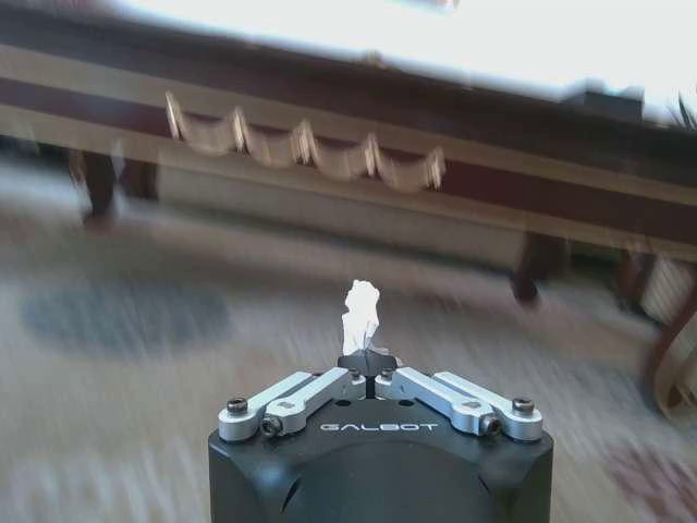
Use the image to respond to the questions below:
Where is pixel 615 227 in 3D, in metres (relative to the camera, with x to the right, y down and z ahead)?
(0.481, -0.067, 0.742)

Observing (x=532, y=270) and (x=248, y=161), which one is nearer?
(x=248, y=161)

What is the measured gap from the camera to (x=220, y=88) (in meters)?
0.692

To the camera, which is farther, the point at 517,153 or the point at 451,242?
the point at 451,242

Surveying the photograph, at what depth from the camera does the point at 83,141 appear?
74.0 cm

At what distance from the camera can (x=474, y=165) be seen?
0.717m

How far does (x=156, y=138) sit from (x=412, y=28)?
6.489ft

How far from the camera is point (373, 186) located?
737 mm

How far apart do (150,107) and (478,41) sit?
2.069m

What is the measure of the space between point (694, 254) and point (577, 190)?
243 mm

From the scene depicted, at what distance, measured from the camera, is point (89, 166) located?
1.466 meters

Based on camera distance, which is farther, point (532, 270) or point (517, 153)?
point (532, 270)

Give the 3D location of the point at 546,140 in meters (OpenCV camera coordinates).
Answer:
(0.336, -0.207, 0.698)

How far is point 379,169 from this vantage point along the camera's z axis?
2.366ft

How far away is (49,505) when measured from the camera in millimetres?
437

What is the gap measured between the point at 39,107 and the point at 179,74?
10.00 inches

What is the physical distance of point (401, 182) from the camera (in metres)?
0.732

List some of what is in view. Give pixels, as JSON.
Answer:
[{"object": "small white scrap", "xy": [359, 311]}]
